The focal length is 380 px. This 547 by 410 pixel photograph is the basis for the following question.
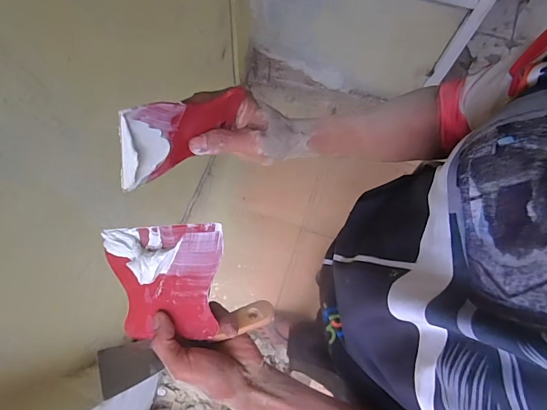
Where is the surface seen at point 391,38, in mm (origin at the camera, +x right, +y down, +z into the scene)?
(410, -580, 1336)

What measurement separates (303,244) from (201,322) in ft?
3.855

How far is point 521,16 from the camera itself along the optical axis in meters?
1.736

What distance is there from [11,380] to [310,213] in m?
1.102

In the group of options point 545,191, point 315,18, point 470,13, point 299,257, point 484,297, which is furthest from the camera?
point 299,257

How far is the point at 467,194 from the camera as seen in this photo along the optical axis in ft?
0.909

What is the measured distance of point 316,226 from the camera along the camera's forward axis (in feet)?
5.088

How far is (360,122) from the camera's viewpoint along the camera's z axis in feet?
1.398

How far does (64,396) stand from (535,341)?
91.4 centimetres

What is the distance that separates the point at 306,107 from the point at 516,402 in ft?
5.119

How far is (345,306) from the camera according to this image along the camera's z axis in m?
0.416

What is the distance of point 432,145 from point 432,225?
192 mm

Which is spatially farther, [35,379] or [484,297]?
[35,379]

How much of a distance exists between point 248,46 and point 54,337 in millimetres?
1187

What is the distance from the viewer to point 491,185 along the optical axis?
259 mm

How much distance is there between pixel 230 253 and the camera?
4.871 feet

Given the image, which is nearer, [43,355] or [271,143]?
[271,143]

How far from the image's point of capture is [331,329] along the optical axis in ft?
1.577

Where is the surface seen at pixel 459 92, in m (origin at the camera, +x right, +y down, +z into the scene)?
(0.208, -0.125, 0.429)

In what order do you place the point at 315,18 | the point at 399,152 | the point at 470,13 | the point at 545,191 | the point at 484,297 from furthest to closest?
the point at 315,18 → the point at 470,13 → the point at 399,152 → the point at 484,297 → the point at 545,191

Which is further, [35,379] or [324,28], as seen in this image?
[324,28]

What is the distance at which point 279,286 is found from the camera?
1.469m

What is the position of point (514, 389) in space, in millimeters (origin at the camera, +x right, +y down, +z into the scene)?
(139, 106, 220)
